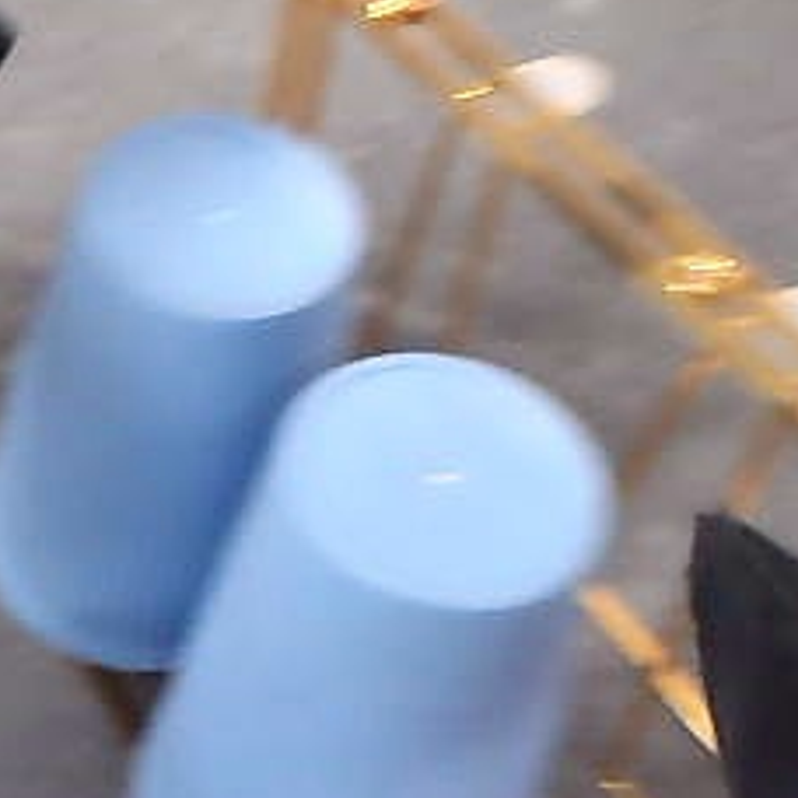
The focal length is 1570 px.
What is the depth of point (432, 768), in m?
0.270
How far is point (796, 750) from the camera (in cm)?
10.2
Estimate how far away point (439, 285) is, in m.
0.515
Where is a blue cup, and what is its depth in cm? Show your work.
Pixel: (358, 726)
Opposite edges: (193, 631), (560, 721)
Size in the image = sqrt((560 - 193)^2 + (721 - 631)^2) = 378 px
True size ≈ 6.8 cm
Depth = focal length * true size / size in the image = 1570 * 6.8 / 378 = 28.2 cm
